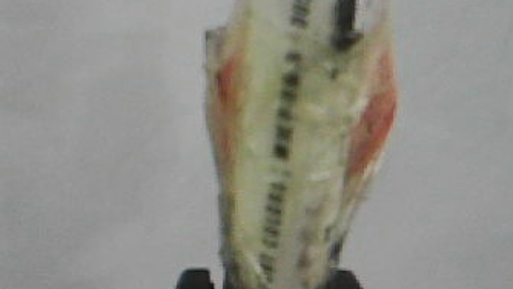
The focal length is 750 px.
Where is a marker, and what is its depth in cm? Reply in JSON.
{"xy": [301, 66], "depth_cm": 7.6}
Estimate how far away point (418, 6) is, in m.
0.17
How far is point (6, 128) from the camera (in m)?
0.14
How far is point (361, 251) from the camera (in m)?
0.20
